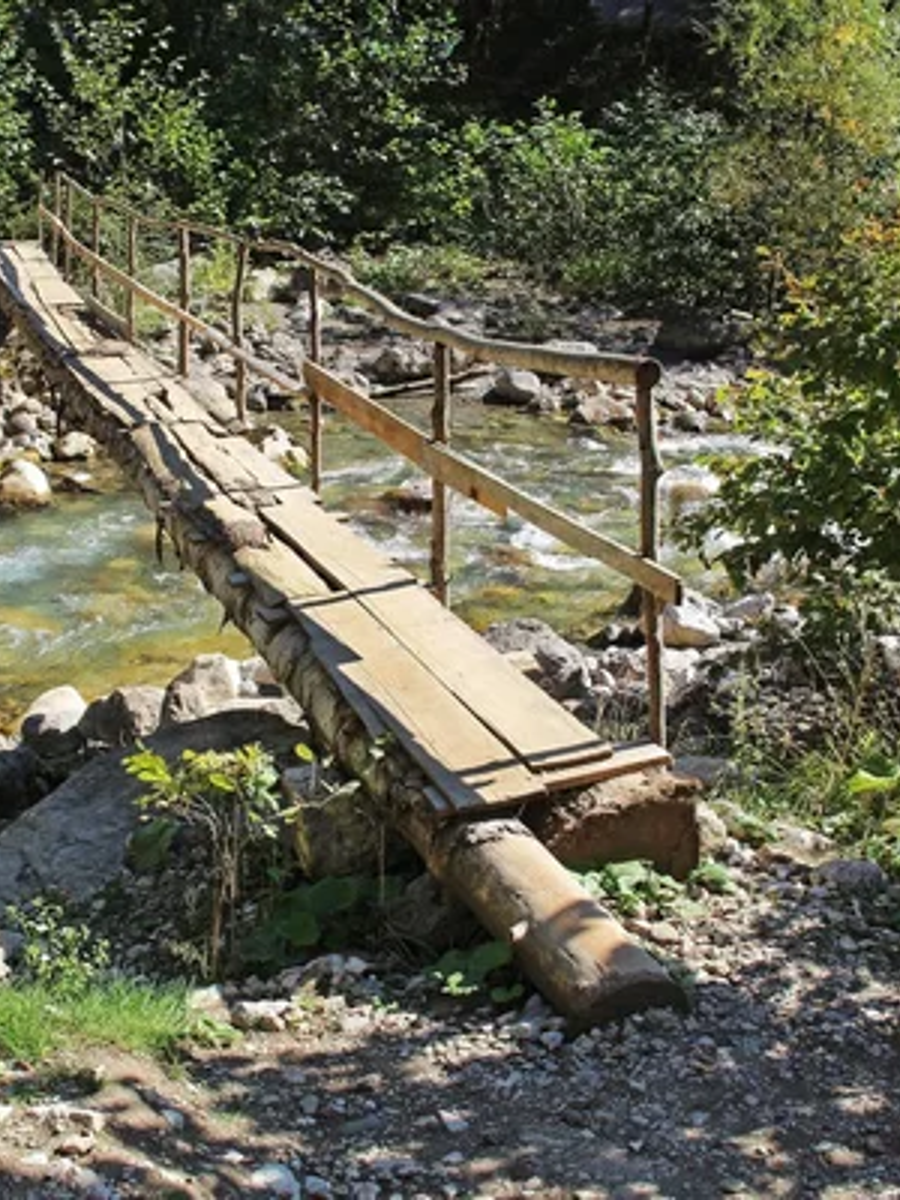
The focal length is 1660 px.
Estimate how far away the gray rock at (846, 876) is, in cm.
488.3
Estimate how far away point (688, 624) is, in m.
8.922
